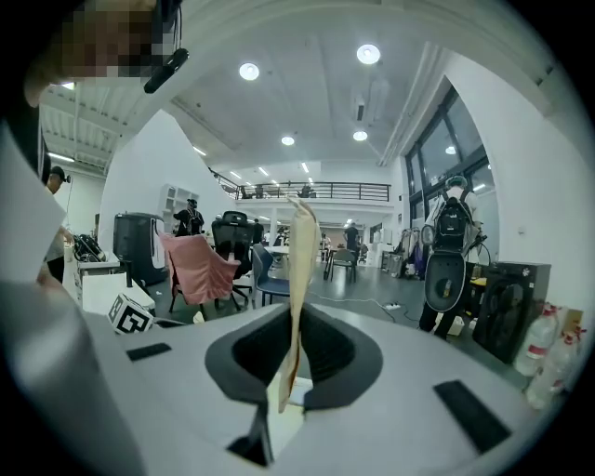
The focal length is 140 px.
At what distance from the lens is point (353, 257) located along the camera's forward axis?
2839 mm

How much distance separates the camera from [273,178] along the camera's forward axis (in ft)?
23.999

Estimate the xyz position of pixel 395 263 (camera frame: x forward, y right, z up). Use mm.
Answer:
(3647, 2964, -787)

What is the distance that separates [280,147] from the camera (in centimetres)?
599.1

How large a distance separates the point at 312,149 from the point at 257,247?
20.367ft

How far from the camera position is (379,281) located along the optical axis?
10.283ft

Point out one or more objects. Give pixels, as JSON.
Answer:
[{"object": "thin beige packet", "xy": [299, 280]}]

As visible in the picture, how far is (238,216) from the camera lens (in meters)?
1.581

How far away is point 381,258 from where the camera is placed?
193.97 inches

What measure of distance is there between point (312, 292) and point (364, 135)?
526.2 cm

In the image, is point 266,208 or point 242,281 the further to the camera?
point 266,208

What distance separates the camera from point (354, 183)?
18.167 feet

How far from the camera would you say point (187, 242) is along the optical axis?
0.894m

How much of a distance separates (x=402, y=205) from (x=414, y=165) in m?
1.565

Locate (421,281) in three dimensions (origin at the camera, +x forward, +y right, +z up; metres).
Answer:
(2.955, 3.387, -1.191)

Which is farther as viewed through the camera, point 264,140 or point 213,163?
point 213,163

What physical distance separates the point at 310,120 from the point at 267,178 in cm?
382.1

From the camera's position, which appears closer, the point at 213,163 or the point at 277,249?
the point at 277,249
